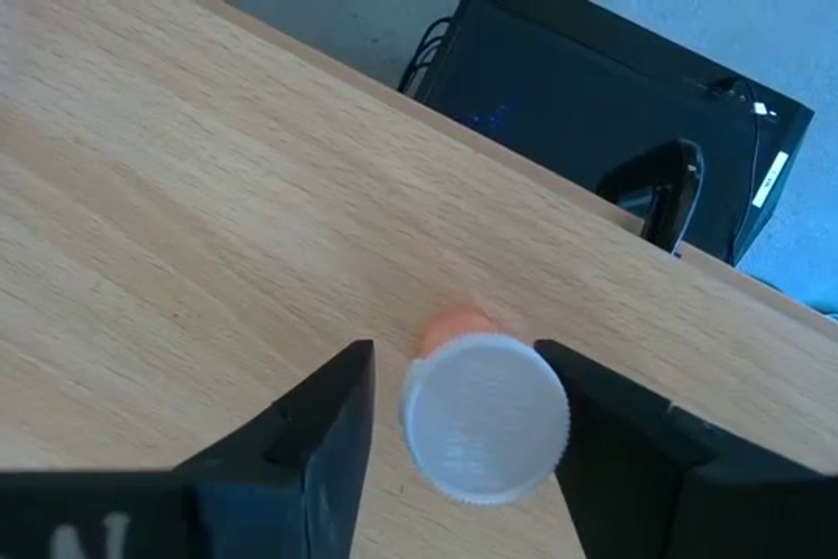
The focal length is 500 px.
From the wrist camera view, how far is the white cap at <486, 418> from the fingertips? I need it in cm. approx. 3.1 centimetres
